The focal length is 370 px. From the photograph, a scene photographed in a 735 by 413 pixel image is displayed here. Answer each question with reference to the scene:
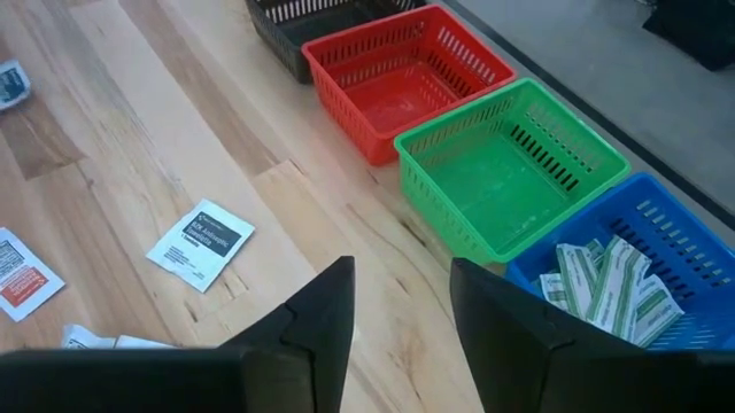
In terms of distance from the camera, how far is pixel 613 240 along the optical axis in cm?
29.7

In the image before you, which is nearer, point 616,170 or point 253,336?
point 253,336

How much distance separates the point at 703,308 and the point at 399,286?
8.76 inches

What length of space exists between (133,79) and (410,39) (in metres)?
0.257

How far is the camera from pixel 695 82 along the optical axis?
1.957 m

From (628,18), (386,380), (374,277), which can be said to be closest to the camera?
(386,380)

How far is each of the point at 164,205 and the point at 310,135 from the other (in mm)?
129

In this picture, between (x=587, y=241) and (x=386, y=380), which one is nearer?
(x=386, y=380)

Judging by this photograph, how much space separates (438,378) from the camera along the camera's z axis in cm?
24.3

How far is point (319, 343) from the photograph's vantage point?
0.207 ft

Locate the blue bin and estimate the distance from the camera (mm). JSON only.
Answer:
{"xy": [643, 247], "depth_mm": 298}

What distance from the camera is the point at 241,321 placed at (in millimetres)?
243

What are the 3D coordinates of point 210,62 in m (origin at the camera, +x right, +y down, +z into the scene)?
(-0.151, -0.139, 0.355)

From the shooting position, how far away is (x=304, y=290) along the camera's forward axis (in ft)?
0.269

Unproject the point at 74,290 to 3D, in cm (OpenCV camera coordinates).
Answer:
(-18.9, 5.3, 23.8)

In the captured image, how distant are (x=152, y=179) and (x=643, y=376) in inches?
12.43

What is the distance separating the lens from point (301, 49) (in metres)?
0.308

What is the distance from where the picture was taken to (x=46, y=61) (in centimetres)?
32.7
